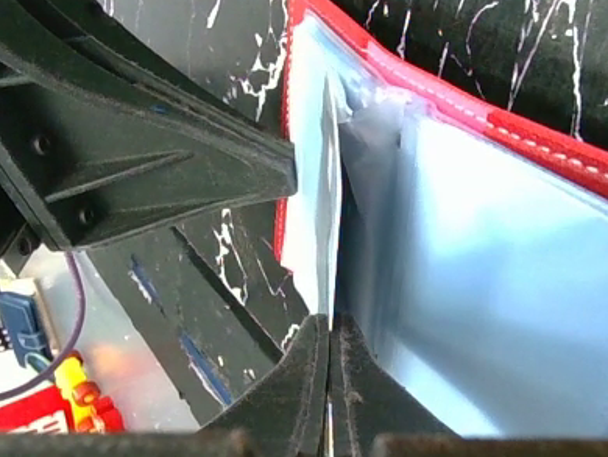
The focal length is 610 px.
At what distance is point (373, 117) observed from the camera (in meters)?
0.158

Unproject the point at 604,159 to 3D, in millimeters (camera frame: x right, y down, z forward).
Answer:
(57, -13, 114)

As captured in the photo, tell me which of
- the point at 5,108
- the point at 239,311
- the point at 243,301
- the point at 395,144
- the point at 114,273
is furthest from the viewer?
the point at 114,273

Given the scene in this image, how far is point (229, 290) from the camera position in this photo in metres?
0.296

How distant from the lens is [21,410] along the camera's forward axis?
0.641 meters

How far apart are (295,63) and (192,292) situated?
19.7cm

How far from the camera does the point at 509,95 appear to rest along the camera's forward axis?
0.453 ft

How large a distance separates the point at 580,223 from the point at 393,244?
0.200 ft

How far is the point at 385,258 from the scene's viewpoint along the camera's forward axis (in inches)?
6.74

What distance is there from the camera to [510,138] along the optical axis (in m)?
0.130

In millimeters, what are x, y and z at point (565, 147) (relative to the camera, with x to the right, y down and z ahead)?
(52, -16, 120)

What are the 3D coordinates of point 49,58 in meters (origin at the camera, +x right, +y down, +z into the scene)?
(-0.070, -0.047, 0.173)

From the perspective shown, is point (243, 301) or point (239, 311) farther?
point (239, 311)

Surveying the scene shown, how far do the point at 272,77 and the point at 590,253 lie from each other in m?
0.136

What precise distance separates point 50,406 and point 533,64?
2.133 ft

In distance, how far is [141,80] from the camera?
0.631ft

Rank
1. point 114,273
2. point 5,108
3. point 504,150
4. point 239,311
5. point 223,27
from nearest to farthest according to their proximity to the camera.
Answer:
1. point 504,150
2. point 5,108
3. point 223,27
4. point 239,311
5. point 114,273

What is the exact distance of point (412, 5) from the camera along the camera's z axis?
155 millimetres

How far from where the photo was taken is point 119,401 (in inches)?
23.08

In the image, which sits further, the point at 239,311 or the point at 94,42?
the point at 239,311

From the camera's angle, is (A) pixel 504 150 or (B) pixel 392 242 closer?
(A) pixel 504 150

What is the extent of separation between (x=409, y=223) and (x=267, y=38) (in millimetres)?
91

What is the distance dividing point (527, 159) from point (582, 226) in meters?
0.019
